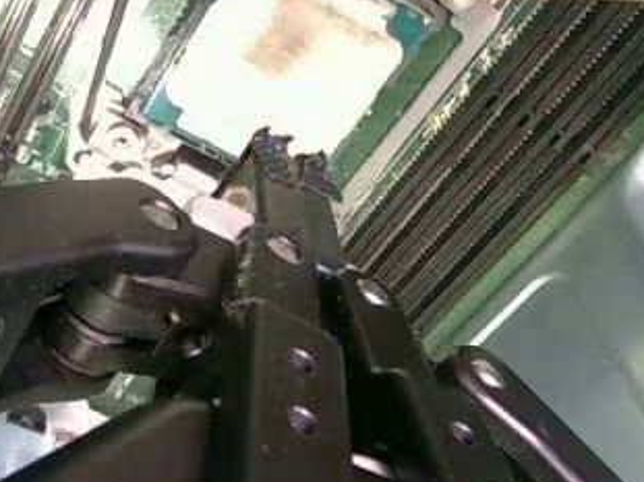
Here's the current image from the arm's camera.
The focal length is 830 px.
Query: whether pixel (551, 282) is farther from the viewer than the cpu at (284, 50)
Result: Yes.
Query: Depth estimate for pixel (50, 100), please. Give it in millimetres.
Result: 189
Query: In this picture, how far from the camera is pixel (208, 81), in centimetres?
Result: 18.4
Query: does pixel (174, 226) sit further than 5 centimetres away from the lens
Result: Yes.
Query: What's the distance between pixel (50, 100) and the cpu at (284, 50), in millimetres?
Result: 57
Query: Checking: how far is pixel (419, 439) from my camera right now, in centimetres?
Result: 9.3
